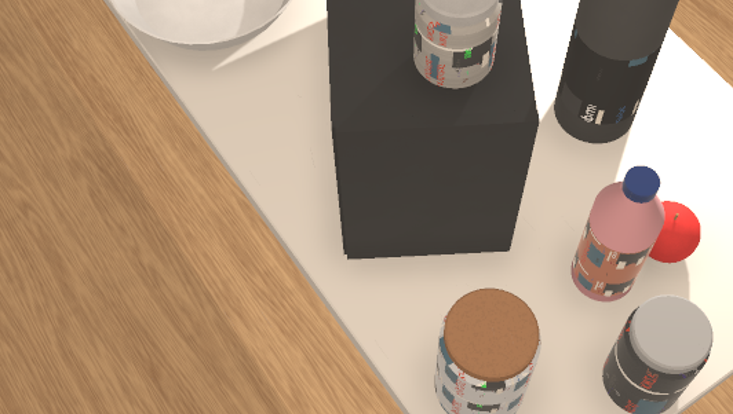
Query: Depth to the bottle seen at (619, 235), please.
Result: Approximately 93.3 centimeters.
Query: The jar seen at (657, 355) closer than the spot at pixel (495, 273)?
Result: Yes.
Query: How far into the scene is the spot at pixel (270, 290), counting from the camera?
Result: Approximately 190.7 centimeters.
